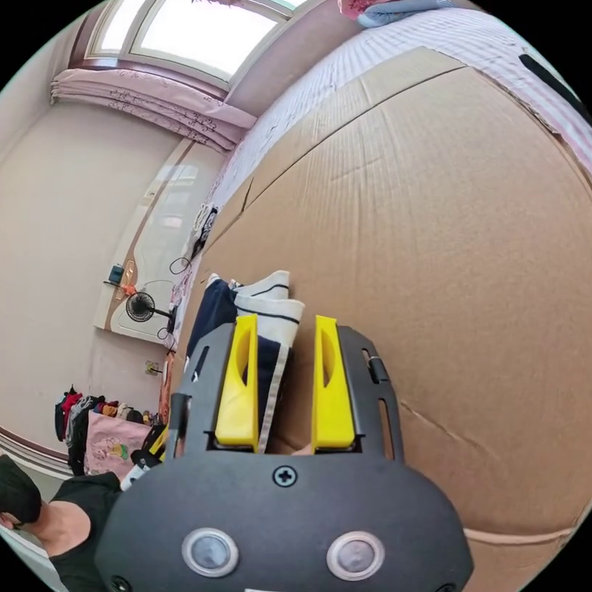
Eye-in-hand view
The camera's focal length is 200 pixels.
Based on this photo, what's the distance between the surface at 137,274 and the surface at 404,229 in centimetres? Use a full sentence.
The distance separating the surface at 137,274 and the surface at 404,229 is roughly 224.6 cm.

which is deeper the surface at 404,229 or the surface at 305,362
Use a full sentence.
Of the pair the surface at 404,229 and the surface at 305,362, the one farther out is the surface at 305,362.

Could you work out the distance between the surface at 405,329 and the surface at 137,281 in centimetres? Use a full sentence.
The Euclidean distance from the surface at 405,329 to the surface at 137,281 measures 223.6 cm.

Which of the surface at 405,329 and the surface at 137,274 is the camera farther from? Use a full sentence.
Checking the surface at 405,329 against the surface at 137,274, the farther from the camera turns out to be the surface at 137,274.

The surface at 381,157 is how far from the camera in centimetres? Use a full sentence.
The surface at 381,157 lies at roughly 26.6 cm from the camera.

